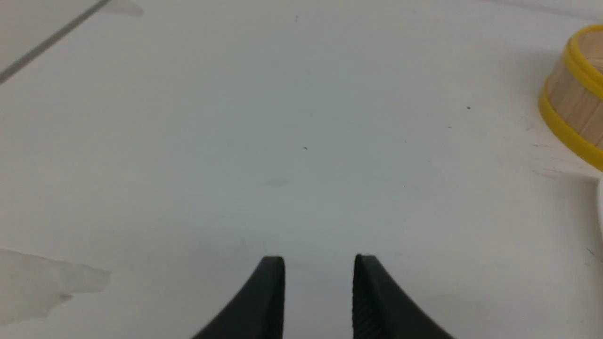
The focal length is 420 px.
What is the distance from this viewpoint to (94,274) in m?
0.260

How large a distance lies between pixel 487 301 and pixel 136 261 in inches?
8.90

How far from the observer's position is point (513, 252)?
1.020ft

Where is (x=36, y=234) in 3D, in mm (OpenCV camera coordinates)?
(-173, 39, 276)

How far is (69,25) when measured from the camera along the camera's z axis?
1.592 ft

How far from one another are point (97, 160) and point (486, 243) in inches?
11.83

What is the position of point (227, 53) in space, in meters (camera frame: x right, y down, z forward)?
(-0.085, -0.136, 0.478)

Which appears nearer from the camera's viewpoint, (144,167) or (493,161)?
(144,167)

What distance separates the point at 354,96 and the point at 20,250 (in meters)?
0.317

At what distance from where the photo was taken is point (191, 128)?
37.4cm

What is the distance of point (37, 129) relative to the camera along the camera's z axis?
34.9 centimetres

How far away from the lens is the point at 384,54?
1.706 ft

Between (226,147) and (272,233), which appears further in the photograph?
(226,147)

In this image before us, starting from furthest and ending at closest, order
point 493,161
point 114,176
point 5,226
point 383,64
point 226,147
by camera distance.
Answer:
point 383,64 > point 493,161 > point 226,147 > point 114,176 > point 5,226

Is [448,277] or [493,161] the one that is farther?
[493,161]

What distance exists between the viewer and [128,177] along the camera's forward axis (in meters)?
0.322

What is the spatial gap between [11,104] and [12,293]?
0.654ft

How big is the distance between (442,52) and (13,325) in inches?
20.36

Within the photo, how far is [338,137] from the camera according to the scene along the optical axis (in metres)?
0.388

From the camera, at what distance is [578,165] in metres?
0.399

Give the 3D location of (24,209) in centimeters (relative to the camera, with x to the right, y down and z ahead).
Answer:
(-18.9, 2.4, 28.9)

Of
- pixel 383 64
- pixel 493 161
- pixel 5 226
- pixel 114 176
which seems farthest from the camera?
pixel 383 64

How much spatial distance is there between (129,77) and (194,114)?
88 millimetres
